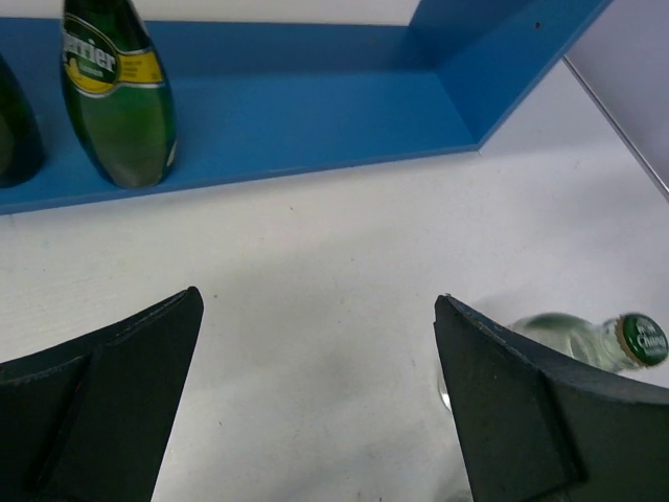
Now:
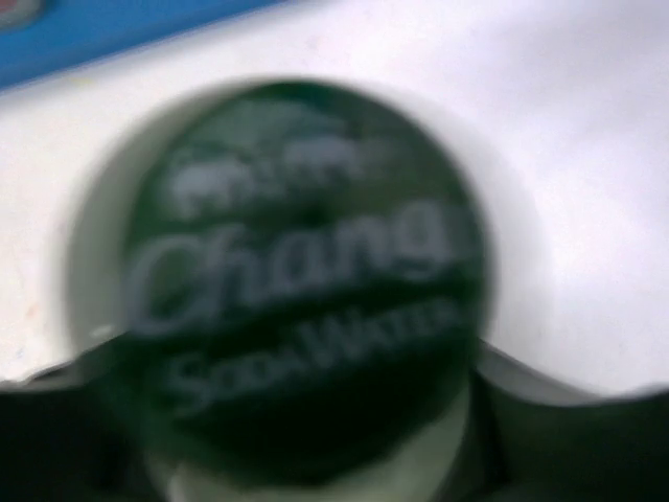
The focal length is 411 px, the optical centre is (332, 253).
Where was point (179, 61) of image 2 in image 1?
[405, 177]
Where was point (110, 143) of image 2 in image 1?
[375, 217]
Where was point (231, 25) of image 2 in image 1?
[431, 162]
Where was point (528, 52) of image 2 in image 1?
[579, 216]
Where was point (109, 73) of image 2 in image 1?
[371, 176]
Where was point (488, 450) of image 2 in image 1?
on the gripper
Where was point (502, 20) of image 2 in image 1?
[566, 193]
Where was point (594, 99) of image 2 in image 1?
[609, 251]
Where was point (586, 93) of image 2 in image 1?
[606, 247]
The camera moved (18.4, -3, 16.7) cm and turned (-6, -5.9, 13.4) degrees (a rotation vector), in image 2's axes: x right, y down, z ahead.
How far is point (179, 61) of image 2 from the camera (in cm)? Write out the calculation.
In image 1: (405, 177)
Lens distortion: small
Without the rotation = (405, 177) rotated by (6, 5.9, -13.4) degrees = (426, 109)
Disparity in x = 426 - 179 = 247 px
Pixels from centre = 426 - 332 = 94 px
Depth = (focal length · move right - pixels from centre · move ahead) / disparity = (411 · 18.4 - 94 · 16.7) / 247 = (7562.4 - 1569.8) / 247 = 5992.6 / 247 = 24.3 cm
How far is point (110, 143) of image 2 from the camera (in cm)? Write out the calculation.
In image 1: (375, 217)
Lens distortion: small
Without the rotation = (375, 217) rotated by (6, 5.9, -13.4) degrees = (404, 158)
Disparity in x = 404 - 110 = 294 px
Pixels from centre = 404 - 332 = 72 px
Depth = (focal length · move right - pixels from centre · move ahead) / disparity = (411 · 18.4 - 72 · 16.7) / 294 = (7562.4 - 1202.4) / 294 = 6360 / 294 = 21.6 cm
